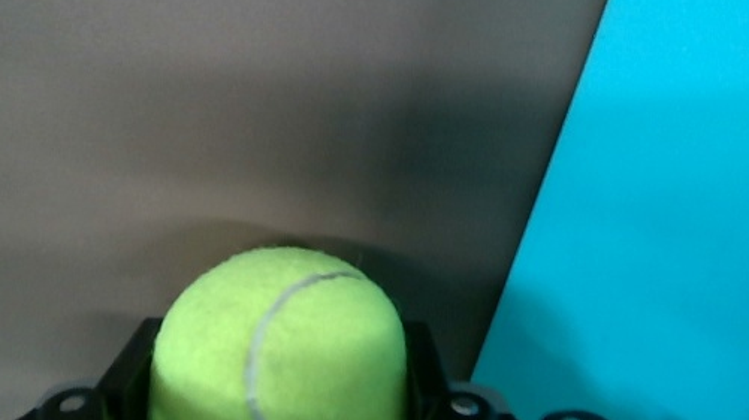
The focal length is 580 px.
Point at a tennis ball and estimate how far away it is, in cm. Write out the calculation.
Position in the image: (278, 375)
Endpoints: (153, 370), (405, 370)
Size in the image = 405 - 153 = 252 px
Real size ~ 5.7 cm
Distance from the camera = focal length * real size / size in the image = 580 * 5.7 / 252 = 13.1 cm
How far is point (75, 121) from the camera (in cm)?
14.5
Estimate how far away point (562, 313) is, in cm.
15.0
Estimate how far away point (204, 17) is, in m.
0.143
